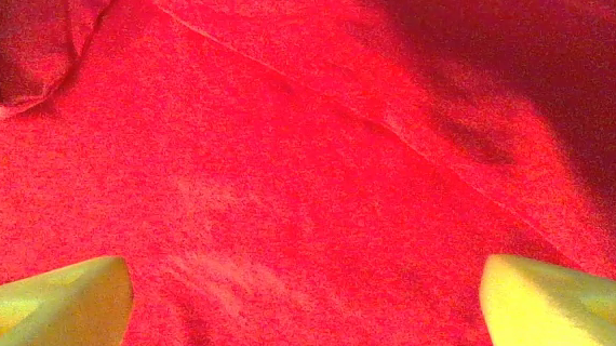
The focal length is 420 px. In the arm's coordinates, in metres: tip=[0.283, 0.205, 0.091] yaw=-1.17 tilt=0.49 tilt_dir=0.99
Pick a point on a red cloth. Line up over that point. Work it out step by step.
Red cloth: at (353, 83)
Where the gripper would land: (361, 197)
Offset right in the picture ≈ -0.001 m
Offset up in the picture ≈ 0.045 m
Picture right, in the arm's axes = (cos(yaw), sin(yaw)) = (cos(-1.17), sin(-1.17)) = (0.390, -0.921)
Picture up, in the arm's axes = (-sin(yaw), cos(yaw)) = (0.921, 0.390)
Move = offset right × picture right + offset up × picture up = -0.001 × (0.390, -0.921) + 0.045 × (0.921, 0.390) = (0.041, 0.018) m
Target = tip + move = (0.283, 0.205) + (0.041, 0.018) = (0.324, 0.223) m
Length of the move = √(0.041² + 0.018²) = 0.045 m
Lined up before the move (within 0.02 m)? 0.045 ≥ 0.02, so no
